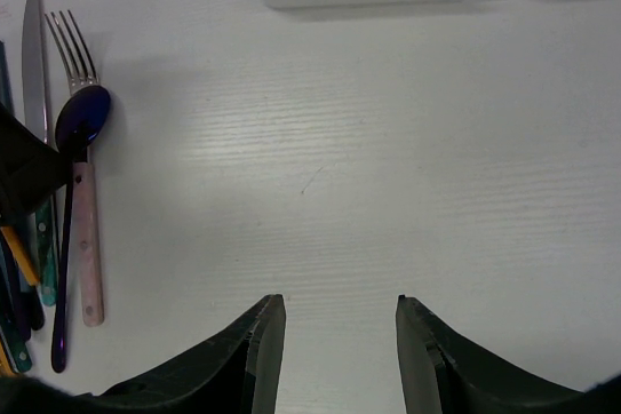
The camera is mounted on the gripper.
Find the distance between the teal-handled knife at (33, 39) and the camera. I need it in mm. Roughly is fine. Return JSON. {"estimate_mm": 320}
